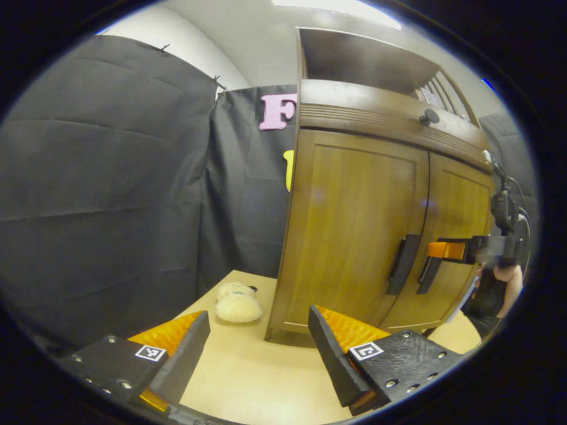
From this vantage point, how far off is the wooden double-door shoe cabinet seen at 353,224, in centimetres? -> ~32.4 cm
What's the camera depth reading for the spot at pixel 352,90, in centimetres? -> ~29.3 cm
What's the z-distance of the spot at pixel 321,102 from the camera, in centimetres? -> ~30.7 cm
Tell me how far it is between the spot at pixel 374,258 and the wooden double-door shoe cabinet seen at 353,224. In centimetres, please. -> ~9.0 cm
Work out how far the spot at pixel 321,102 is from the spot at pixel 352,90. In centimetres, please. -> ~8.4 cm
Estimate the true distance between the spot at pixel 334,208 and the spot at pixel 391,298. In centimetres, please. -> ~27.6 cm
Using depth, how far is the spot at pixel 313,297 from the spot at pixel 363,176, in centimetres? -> ~28.6 cm
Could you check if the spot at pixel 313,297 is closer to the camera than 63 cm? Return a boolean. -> true
